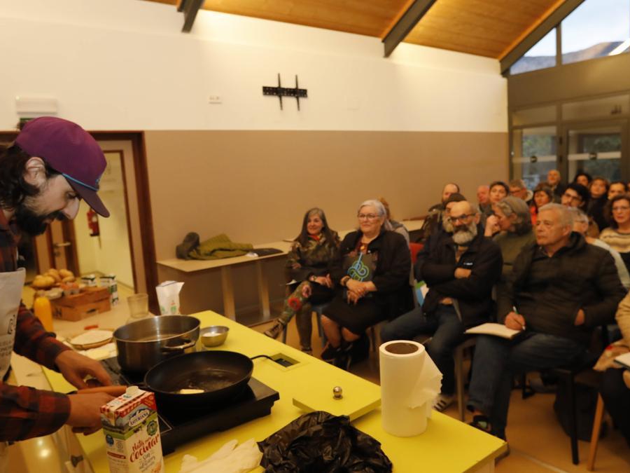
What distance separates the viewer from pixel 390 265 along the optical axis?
10.8 ft

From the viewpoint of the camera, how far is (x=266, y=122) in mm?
5210

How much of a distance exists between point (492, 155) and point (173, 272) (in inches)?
215

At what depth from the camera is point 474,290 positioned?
2815 millimetres

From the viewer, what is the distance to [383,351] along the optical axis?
116 centimetres

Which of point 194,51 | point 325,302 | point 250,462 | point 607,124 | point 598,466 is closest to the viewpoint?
point 250,462

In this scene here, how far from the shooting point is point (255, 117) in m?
5.13

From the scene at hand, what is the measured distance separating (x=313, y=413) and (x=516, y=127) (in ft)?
25.6

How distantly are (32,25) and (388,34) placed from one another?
4001 mm

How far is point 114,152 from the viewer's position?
4.44 m

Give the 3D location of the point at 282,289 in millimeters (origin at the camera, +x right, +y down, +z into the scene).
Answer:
(-373, 596, 5457)

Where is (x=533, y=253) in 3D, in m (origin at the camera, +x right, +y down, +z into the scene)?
(1.22, 0.09, 2.73)

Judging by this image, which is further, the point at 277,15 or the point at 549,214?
the point at 277,15

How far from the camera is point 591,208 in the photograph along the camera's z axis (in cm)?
501

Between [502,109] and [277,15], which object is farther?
[502,109]

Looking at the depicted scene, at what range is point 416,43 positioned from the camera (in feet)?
21.5

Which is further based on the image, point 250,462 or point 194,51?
point 194,51

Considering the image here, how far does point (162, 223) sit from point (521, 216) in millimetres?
3154

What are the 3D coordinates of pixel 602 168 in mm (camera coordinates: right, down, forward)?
(4139, -979, 7059)

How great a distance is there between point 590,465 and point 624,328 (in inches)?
26.1

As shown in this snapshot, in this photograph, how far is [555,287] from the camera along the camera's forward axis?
2.61m

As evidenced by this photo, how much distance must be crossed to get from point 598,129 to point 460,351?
5.80m

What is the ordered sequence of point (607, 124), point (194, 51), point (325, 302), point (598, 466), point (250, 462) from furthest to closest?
point (607, 124) → point (194, 51) → point (325, 302) → point (598, 466) → point (250, 462)
